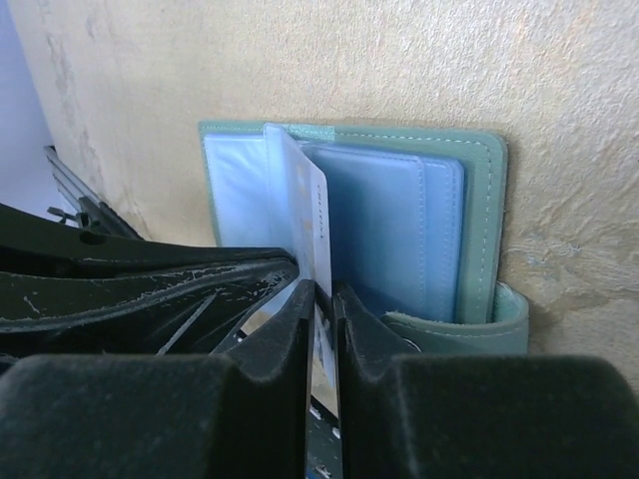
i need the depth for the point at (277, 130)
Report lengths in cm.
15.6 cm
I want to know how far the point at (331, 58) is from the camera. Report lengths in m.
0.128 m
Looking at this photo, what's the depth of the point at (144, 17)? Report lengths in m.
0.221 m
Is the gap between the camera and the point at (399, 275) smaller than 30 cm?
yes
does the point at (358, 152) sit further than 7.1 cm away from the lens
yes
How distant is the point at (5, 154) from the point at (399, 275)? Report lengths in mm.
698 mm
